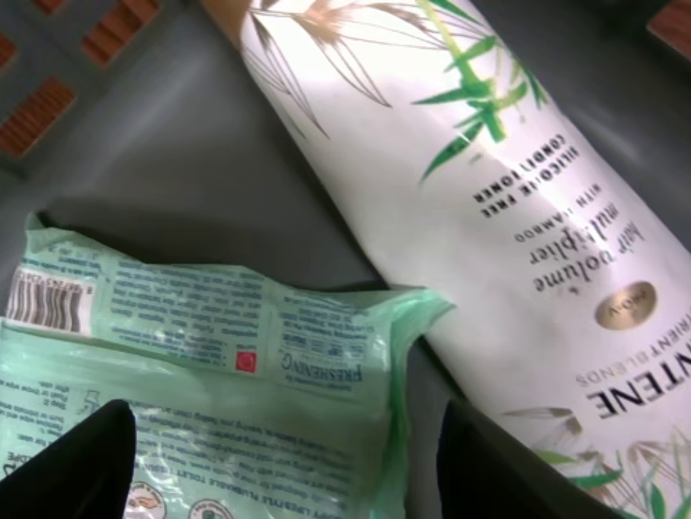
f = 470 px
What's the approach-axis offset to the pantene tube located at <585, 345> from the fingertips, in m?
The approach depth from the fingertips to the pantene tube located at <585, 345> is about 0.007 meters.

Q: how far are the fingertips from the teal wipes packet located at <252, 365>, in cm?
The gap between the jaw tips and the teal wipes packet located at <252, 365> is about 2.4 centimeters.

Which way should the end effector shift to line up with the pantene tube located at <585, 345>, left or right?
To reach the pantene tube located at <585, 345>, the hand has to go right.

